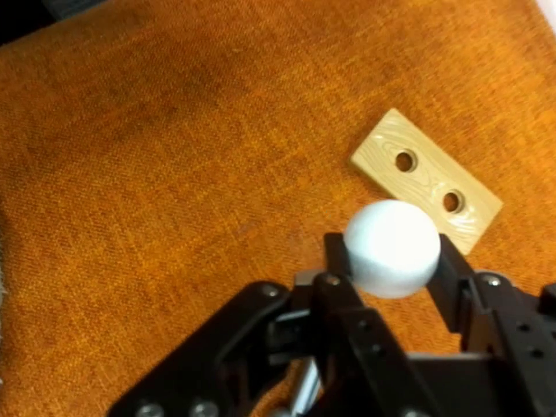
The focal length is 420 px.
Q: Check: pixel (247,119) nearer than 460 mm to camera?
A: yes
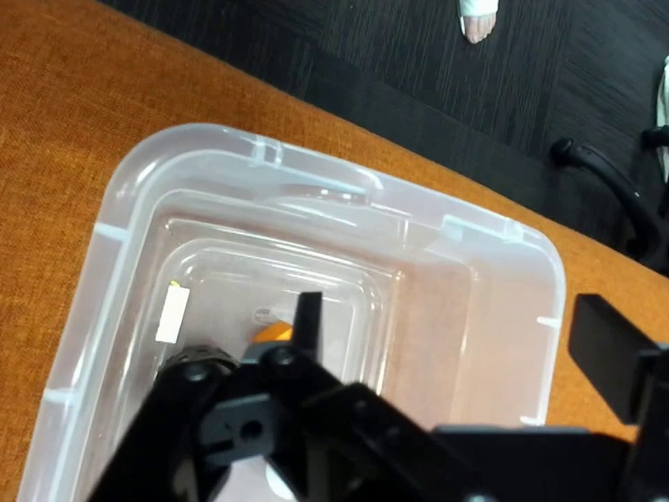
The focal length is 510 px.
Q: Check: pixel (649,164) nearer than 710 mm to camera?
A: no
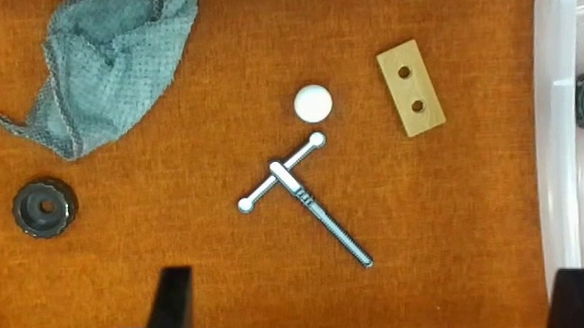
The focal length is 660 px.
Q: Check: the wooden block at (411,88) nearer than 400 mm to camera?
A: no
